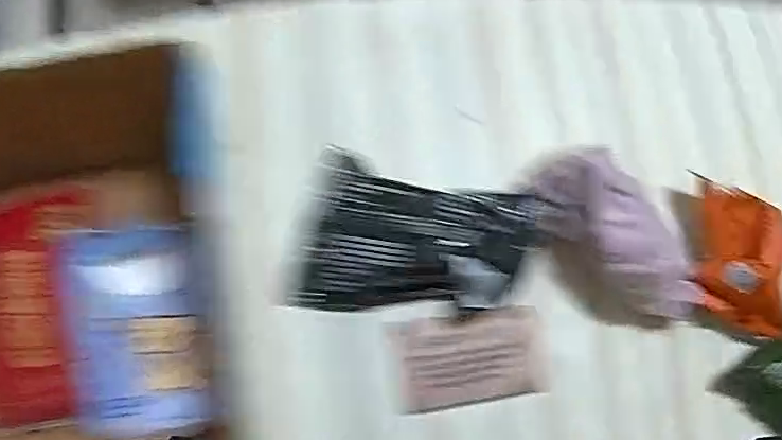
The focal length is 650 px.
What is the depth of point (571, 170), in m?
0.337
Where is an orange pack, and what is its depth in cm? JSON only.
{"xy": [742, 263], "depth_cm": 34.7}
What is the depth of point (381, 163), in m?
0.343
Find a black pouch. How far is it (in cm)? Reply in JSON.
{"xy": [392, 243], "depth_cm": 32.2}
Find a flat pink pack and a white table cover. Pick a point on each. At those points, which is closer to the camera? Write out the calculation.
Flat pink pack: pixel (467, 361), depth ≈ 33.4 cm
White table cover: pixel (573, 85), depth ≈ 37.9 cm
Compare the depths: 33.4 < 37.9
Closer to the camera: flat pink pack
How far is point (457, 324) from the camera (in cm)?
33.7
